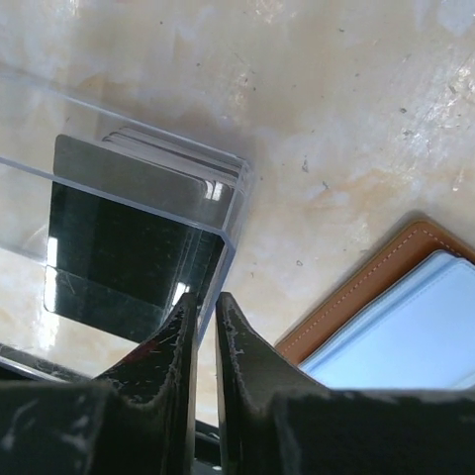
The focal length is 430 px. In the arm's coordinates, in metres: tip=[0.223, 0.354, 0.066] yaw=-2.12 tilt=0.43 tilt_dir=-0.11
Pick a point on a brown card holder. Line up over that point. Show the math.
Brown card holder: at (425, 237)
Spot straight below the gripper: (221, 263)
Offset right in the picture ≈ 0.080 m
Offset up in the picture ≈ 0.008 m
Picture right, in the arm's axes = (cos(yaw), sin(yaw)) = (cos(-2.12), sin(-2.12)) = (-0.522, -0.853)
Picture up, in the arm's axes = (-sin(yaw), cos(yaw)) = (0.853, -0.522)
Move = offset right × picture right + offset up × picture up = 0.080 × (-0.522, -0.853) + 0.008 × (0.853, -0.522) = (-0.035, -0.072) m
Goal = tip + move = (0.223, 0.354) + (-0.035, -0.072) = (0.188, 0.282) m
Length of the move = √((-0.035)² + (-0.072)²) = 0.080 m
Lined up before the move (within 0.02 m)? 0.080 ≥ 0.02, so no
